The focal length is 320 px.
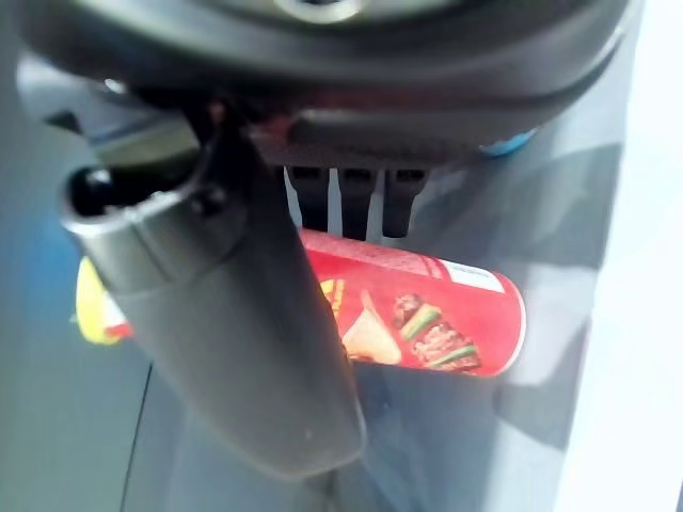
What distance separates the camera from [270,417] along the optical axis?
0.238 ft

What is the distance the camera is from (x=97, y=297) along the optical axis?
10.7 centimetres

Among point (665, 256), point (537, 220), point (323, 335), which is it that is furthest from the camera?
point (537, 220)

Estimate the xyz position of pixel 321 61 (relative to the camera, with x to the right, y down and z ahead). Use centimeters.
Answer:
(-0.2, -2.6, 4.1)

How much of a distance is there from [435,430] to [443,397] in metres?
0.019

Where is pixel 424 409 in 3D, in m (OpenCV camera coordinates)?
(0.048, 0.082, 0.186)

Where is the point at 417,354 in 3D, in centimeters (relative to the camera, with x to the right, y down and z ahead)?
(3.0, 3.5, 12.7)

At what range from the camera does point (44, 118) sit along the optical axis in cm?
4.6

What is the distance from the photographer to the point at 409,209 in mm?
132

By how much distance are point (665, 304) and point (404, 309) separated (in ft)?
0.295

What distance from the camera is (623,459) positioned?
115 mm

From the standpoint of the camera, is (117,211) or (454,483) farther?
(454,483)

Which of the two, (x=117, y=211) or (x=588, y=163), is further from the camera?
(x=588, y=163)

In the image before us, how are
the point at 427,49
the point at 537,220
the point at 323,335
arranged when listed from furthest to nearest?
the point at 537,220 > the point at 323,335 > the point at 427,49

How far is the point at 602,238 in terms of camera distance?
0.423 ft

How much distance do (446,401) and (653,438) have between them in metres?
0.085

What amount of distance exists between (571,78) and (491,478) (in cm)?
17.1

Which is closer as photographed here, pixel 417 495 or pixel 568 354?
pixel 568 354

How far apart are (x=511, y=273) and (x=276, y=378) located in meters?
0.132

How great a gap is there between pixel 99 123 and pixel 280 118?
0.025 meters

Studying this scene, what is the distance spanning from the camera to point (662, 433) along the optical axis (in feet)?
0.354

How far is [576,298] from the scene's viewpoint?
0.133 metres

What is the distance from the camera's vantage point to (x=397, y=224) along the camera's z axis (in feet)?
0.458
